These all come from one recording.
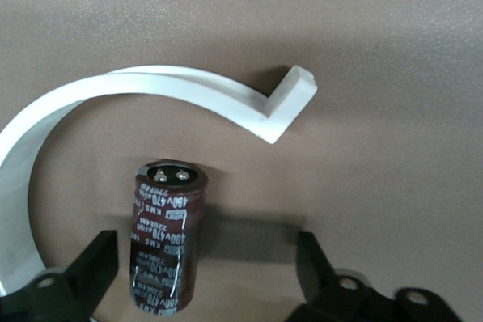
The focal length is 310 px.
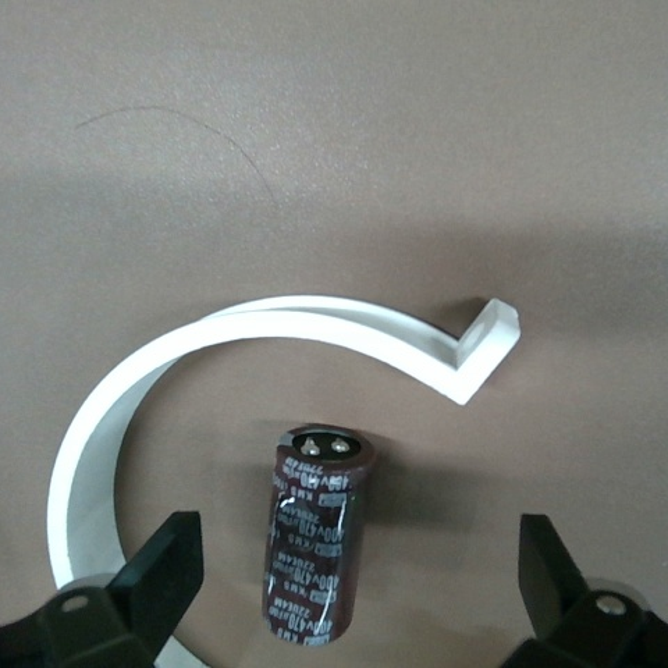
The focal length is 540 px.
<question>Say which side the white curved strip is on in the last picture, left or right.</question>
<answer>right</answer>
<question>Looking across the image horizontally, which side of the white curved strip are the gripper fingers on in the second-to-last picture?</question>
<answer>right</answer>
